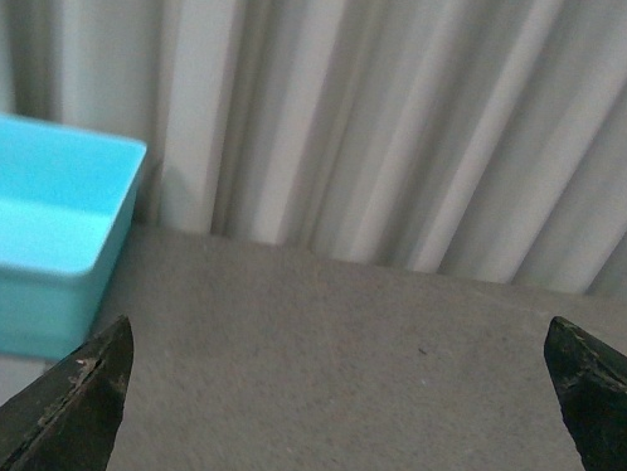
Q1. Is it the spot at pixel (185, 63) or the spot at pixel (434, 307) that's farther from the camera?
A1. spot at pixel (434, 307)

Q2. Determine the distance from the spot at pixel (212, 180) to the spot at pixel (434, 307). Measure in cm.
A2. 30.5

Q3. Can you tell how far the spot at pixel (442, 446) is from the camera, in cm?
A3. 43.8

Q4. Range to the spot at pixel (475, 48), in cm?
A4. 56.3

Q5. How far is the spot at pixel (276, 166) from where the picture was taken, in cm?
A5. 58.9

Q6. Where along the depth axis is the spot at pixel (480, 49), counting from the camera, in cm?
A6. 56.4

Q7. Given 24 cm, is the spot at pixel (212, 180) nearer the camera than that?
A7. no

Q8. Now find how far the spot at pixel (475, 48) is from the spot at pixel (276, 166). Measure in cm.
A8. 26.1

